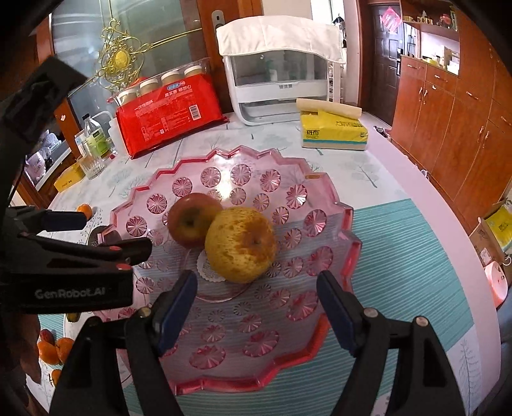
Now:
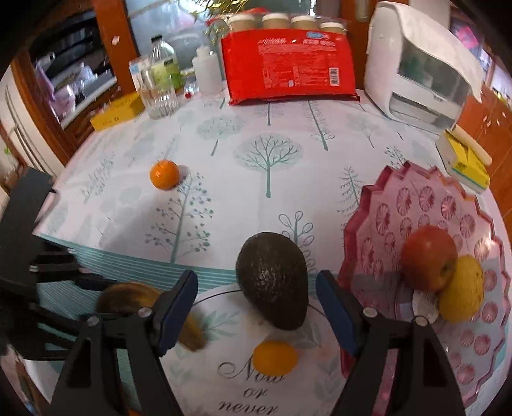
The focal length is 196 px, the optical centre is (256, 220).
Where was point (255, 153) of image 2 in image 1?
[129, 189]
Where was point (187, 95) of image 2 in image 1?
[112, 157]
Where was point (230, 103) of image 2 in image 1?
[131, 158]
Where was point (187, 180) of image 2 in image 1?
[95, 214]
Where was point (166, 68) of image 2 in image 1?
[95, 138]
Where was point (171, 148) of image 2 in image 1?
[93, 197]
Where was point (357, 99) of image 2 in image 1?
[227, 121]
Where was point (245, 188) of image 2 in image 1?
hidden
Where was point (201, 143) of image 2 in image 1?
[107, 190]
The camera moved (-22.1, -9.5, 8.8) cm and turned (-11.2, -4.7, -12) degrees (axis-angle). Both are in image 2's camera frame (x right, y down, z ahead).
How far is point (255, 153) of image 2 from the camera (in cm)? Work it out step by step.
Same point in image 1: (129, 189)
Lens distortion: too large to triangulate
Depth by eye ≈ 26.7 cm
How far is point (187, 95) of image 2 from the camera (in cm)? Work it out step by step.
Same point in image 1: (112, 157)
Lens distortion: too large to triangulate
Depth by eye ≈ 40.4 cm
